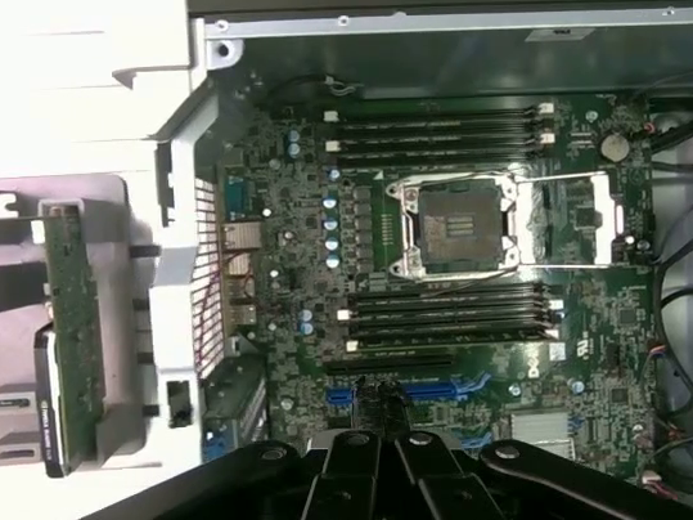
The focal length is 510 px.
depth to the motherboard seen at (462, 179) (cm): 35.4
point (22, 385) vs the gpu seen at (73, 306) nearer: gpu seen at (73, 306)
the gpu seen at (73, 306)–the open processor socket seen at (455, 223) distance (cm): 25.6
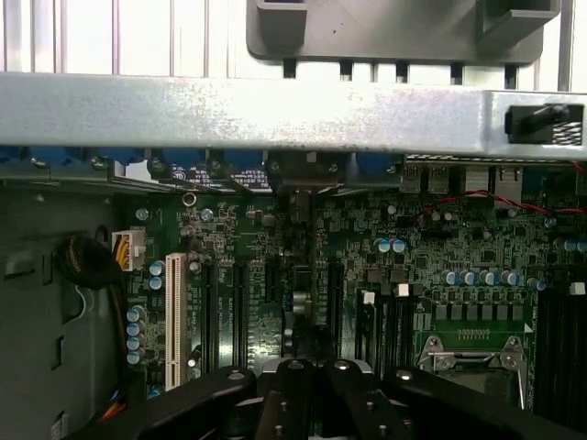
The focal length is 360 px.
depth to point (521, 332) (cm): 24.3
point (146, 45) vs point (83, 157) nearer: point (83, 157)
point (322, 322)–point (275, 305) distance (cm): 3.2
